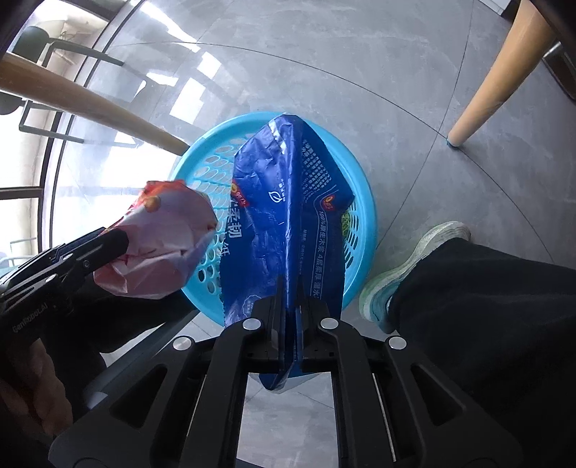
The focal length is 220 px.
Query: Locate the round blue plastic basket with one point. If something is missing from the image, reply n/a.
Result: (202, 144)
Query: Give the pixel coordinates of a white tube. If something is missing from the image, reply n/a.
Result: n/a
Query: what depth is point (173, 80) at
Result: 54.6 cm
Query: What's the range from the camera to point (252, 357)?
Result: 6.7 cm
